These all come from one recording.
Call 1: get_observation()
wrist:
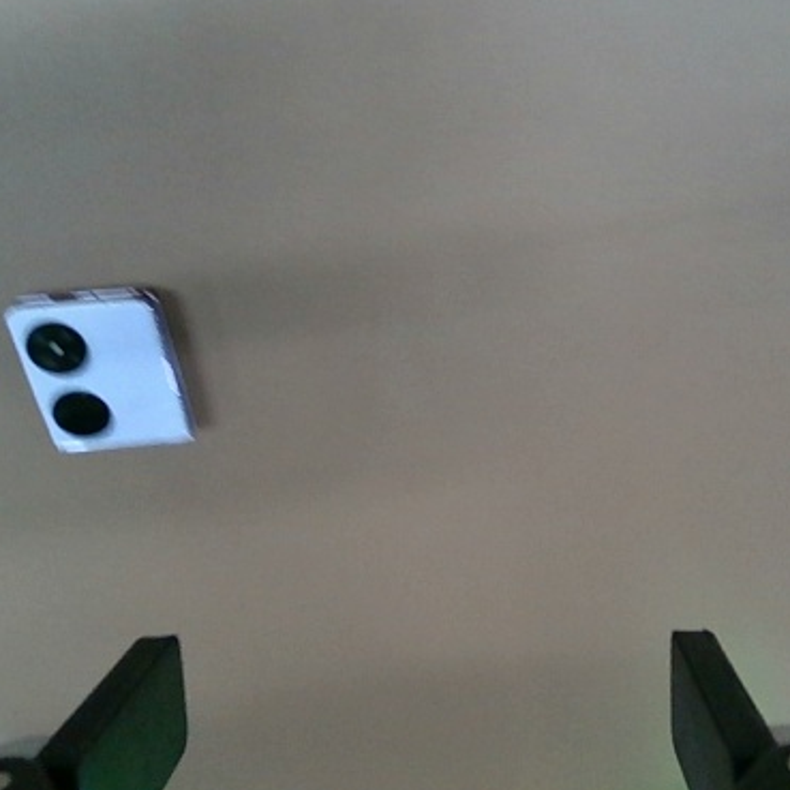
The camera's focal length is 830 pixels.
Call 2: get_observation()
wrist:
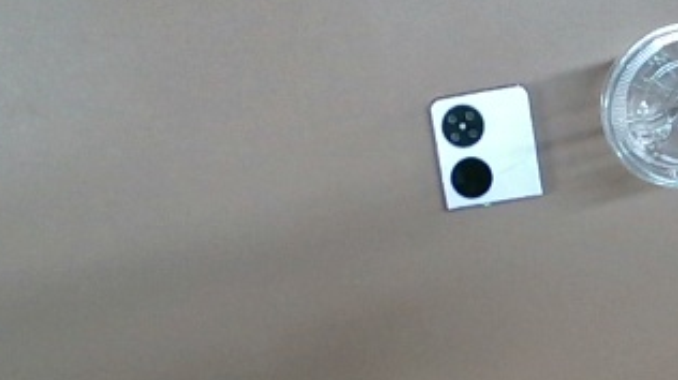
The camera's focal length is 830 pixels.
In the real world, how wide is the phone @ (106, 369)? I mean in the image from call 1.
Looks like 8 cm.
